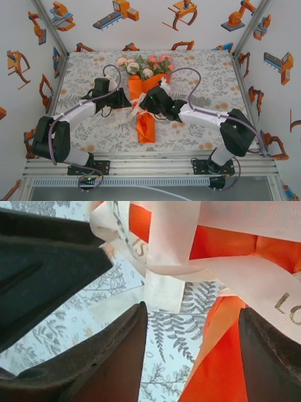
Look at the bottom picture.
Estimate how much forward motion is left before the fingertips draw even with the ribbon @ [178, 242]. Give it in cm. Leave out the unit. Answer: 3.3
